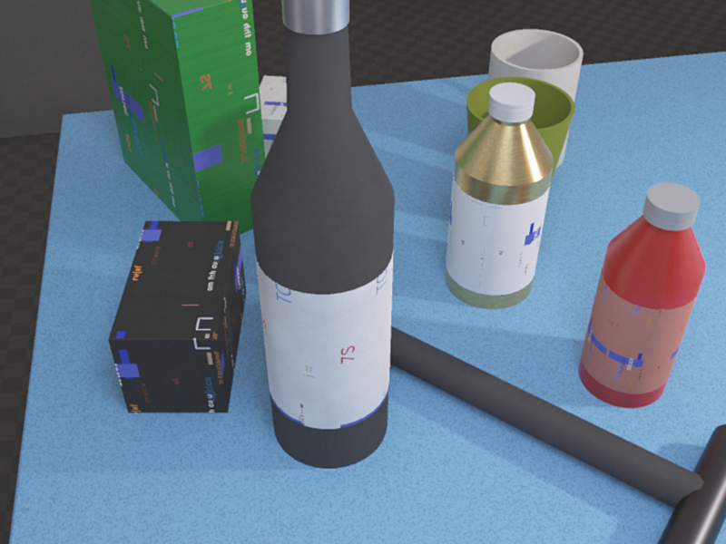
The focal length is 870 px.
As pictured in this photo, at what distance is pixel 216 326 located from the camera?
21.44 inches

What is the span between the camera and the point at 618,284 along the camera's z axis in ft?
1.745

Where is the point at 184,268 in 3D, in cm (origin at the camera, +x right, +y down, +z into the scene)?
(-12.1, -0.2, 58.6)

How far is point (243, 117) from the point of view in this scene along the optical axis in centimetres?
66.4

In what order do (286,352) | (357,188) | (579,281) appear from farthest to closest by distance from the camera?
(579,281) > (286,352) > (357,188)

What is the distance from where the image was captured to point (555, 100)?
2.316 ft

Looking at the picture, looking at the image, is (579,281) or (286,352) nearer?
(286,352)

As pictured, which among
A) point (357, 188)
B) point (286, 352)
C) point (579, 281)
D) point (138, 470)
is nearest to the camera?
point (357, 188)

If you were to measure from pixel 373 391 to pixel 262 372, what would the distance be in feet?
0.396

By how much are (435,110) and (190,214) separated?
0.298m

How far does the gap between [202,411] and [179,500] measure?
6.9cm

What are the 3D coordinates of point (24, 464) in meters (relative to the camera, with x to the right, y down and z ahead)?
(-0.215, 0.123, 0.552)

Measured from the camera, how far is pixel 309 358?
0.484m

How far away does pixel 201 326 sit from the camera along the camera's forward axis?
1.787 ft

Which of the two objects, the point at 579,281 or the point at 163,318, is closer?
the point at 163,318

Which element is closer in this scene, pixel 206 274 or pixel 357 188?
pixel 357 188

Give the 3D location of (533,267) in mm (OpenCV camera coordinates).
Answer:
(128, -3, 654)

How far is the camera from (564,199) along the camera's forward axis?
76.7 cm

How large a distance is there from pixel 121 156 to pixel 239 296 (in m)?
0.263

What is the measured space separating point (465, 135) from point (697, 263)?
0.364m

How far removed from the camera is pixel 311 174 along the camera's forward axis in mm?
418

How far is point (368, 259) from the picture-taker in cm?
44.7

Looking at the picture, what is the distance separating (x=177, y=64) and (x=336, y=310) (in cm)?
25.0
